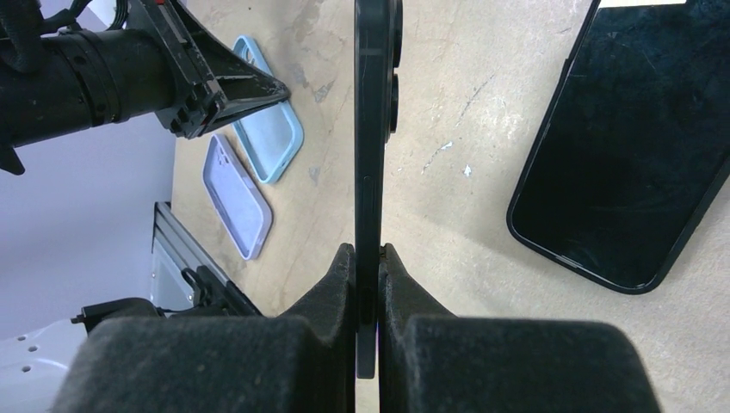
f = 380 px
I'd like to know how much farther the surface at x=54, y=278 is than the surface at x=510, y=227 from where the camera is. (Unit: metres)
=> The surface at x=54, y=278 is 0.360 m farther back.
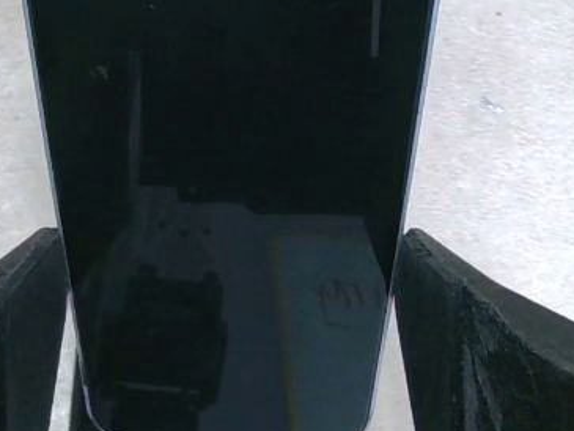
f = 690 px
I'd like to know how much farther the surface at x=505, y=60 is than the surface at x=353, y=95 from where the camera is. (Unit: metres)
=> The surface at x=505, y=60 is 0.078 m farther back.
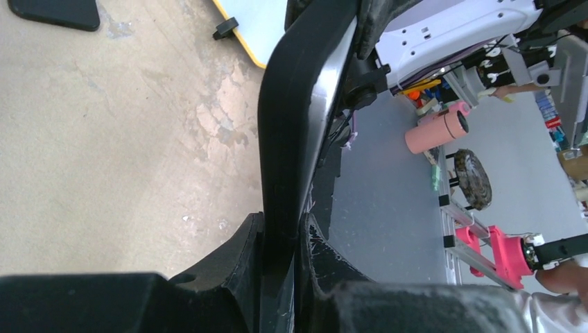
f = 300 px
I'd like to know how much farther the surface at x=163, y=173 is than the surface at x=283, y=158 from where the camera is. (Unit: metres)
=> The surface at x=163, y=173 is 0.242 m farther back.
